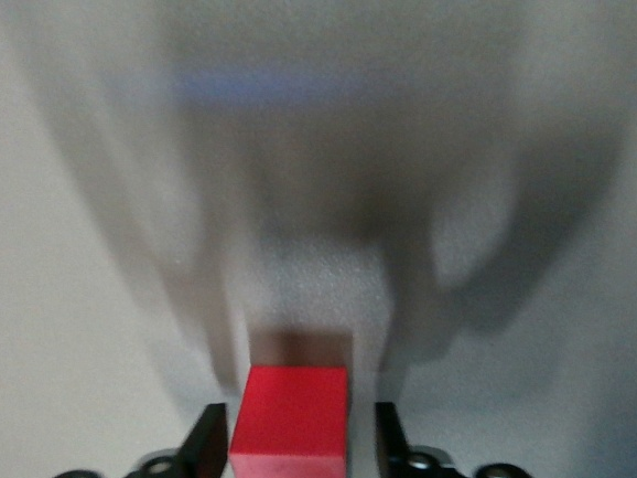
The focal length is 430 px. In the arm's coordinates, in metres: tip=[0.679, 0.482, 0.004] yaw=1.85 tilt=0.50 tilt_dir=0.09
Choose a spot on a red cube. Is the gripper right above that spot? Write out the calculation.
Red cube: pixel (288, 446)
Going straight down, the gripper lands at: (300, 422)
Error right in the picture ≈ 0.001 m
Error up in the picture ≈ 0.027 m (measured parallel to the ground, though from here the point appears below the landing spot)
Picture right, in the arm's axes = (cos(yaw), sin(yaw)) = (cos(1.85), sin(1.85)) = (-0.276, 0.961)
Picture up, in the arm's axes = (-sin(yaw), cos(yaw)) = (-0.961, -0.276)
Move = error right × picture right + error up × picture up = 0.001 × (-0.276, 0.961) + 0.027 × (-0.961, -0.276) = (-0.026, -0.006) m
New position = tip + move = (0.679, 0.482) + (-0.026, -0.006) = (0.653, 0.476) m
Length of the move = √((-0.026)² + (-0.006)²) = 0.027 m
Lined up (within 0.02 m)? 0.027 ≥ 0.02, so no
